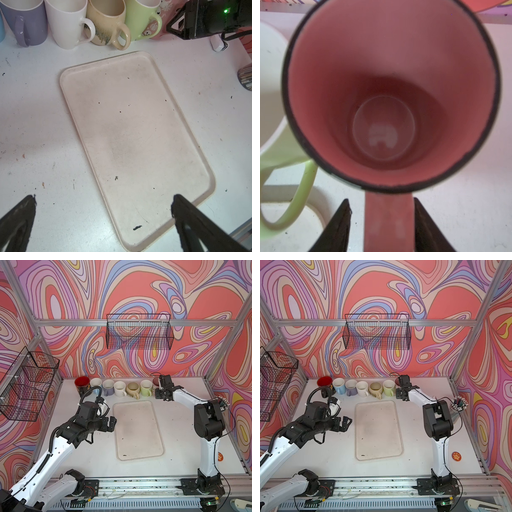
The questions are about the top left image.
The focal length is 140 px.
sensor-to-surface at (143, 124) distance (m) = 0.356
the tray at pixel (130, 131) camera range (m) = 0.338
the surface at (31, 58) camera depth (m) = 0.292
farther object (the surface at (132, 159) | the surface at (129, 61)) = surface at (129, 61)
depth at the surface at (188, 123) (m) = 0.396
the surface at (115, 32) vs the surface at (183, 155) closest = surface at (115, 32)
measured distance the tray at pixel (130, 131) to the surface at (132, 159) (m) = 0.061
